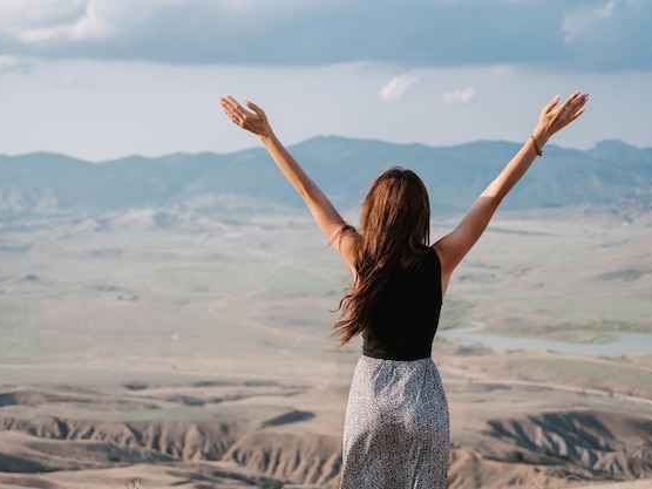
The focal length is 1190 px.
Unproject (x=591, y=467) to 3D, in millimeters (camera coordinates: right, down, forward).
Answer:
(12139, 10184, 54666)

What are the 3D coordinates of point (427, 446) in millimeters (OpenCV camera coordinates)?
(393, 781, 4622)

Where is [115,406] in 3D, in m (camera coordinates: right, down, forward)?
(-12.48, 9.60, 70.62)

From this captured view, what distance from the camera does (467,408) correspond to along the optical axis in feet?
218

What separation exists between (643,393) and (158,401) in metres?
31.4

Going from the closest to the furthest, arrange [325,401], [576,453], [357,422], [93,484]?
[357,422] < [93,484] < [576,453] < [325,401]

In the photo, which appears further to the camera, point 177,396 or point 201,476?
point 177,396

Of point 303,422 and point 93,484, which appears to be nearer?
point 93,484

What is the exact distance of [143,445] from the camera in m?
60.1

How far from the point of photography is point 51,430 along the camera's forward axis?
61911mm

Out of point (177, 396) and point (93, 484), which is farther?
point (177, 396)

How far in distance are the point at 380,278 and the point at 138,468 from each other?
39.9 metres

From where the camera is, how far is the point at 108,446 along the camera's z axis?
54.1 metres

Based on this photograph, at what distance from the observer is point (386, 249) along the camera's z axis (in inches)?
185

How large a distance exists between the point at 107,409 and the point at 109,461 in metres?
20.8

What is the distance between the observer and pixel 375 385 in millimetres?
4694

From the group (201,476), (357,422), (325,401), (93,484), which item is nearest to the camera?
(357,422)

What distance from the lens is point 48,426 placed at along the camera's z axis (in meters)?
62.7

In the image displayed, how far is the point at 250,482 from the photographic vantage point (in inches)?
1771

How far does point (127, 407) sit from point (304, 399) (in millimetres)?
11110

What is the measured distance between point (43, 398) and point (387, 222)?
72.0m

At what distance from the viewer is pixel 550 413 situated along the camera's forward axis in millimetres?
63570

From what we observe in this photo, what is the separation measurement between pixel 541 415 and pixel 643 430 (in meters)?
5.22
